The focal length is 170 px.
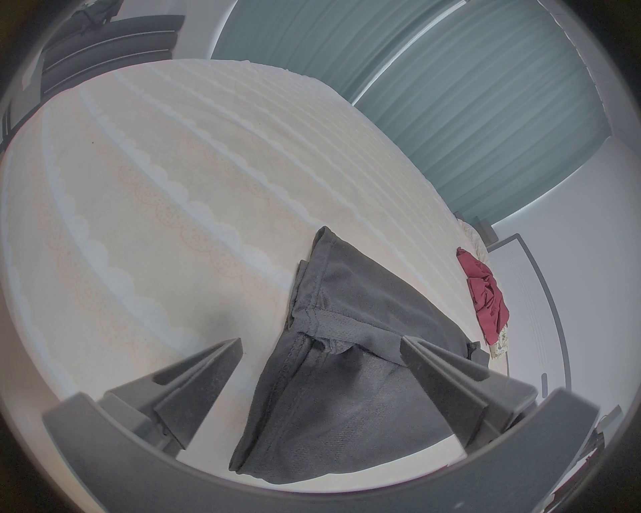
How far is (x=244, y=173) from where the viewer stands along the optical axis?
0.520 ft

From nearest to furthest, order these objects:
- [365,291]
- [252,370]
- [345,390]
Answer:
1. [252,370]
2. [345,390]
3. [365,291]

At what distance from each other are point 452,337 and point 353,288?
0.831 feet

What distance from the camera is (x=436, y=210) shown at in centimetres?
70.4

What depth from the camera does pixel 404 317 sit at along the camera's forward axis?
0.193 meters

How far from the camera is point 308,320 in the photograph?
12.1 centimetres

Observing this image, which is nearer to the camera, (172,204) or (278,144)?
(172,204)

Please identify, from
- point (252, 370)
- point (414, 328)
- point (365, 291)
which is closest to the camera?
point (252, 370)

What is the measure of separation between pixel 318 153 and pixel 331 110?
411 mm

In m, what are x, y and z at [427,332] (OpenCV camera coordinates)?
(0.151, 0.108, 0.209)

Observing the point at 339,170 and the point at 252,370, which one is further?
the point at 339,170

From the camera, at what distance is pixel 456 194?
1.316 m

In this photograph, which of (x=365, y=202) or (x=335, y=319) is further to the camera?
(x=365, y=202)

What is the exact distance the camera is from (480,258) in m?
0.962

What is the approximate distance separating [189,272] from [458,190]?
1.921 m

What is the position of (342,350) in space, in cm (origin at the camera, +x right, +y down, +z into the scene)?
(1.7, 7.5, 12.8)

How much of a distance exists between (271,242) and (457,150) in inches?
68.18

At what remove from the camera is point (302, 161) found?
22.9 centimetres

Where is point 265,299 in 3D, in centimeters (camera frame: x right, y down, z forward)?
(-4.0, 3.1, 12.0)

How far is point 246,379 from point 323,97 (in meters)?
0.882

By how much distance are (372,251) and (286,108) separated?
13.93 inches

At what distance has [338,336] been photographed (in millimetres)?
126

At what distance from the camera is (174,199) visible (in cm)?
10.7
